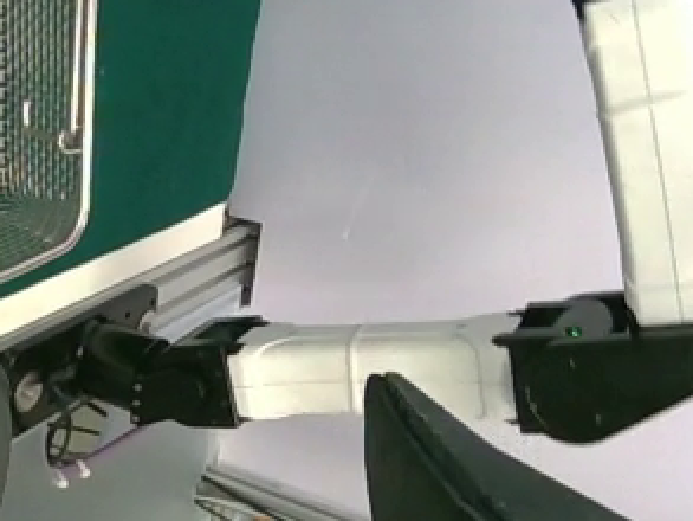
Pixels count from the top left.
between the spot at pixel 691,5 and the spot at pixel 152,117 which is further from camera
Answer in JSON.
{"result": "spot at pixel 152,117"}
What's the camera depth reading for the spot at pixel 415,46 (centimeters)? Round it. Answer in JSON.
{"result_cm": 89}
I need to know if the spot at pixel 618,138 is closer than 89 cm to the camera. Answer in JSON.
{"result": true}
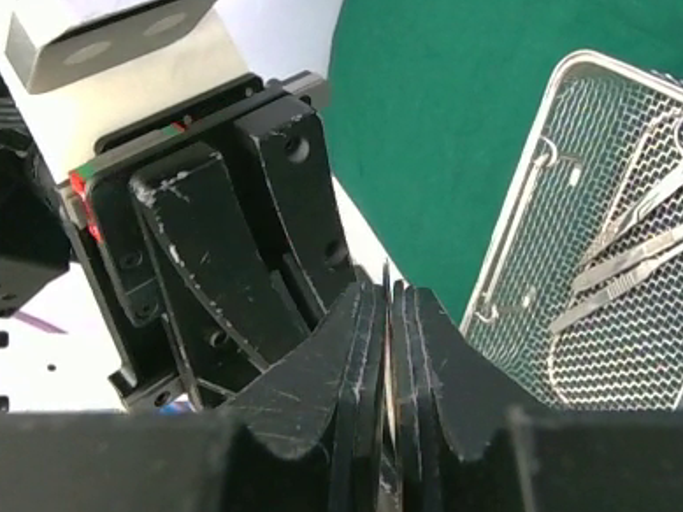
between the spot at pixel 309,234 and the spot at pixel 624,249 which is further from camera
Answer in JSON.
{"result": "spot at pixel 624,249"}
What's the camera depth reading for the spot at pixel 390,72 (centimeters)? Round it. Answer in JSON.
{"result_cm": 67}
I need to know if the spot at pixel 668,305 is closer than 20 cm to the camera. Answer in JSON.
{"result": false}
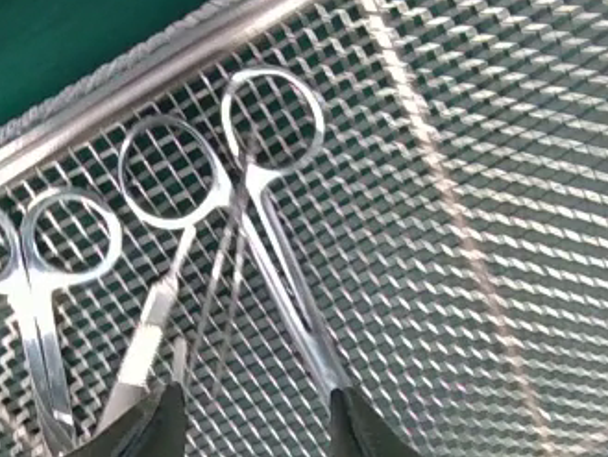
between the spot at pixel 278,322 and the spot at pixel 342,391 which is further from camera
Answer in JSON.
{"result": "spot at pixel 278,322"}
What's the camera depth reading for the spot at pixel 8,43 (centimeters)? Round it. Answer in JSON.
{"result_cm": 18}
I need to know if the spot at pixel 117,259 is closer than 15 cm to the camera. Answer in JSON.
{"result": false}
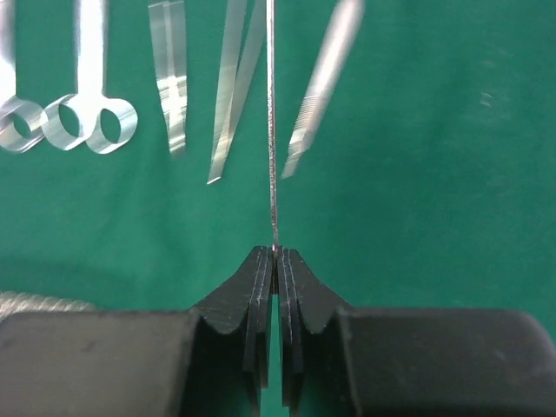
What's the camera depth reading for the spot at pixel 432,262 (centimeters)? Round it. Answer in JSON.
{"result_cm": 25}
I need to know if the spot at pixel 48,28 is closer than 9 cm to the camera. Answer in JSON.
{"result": false}
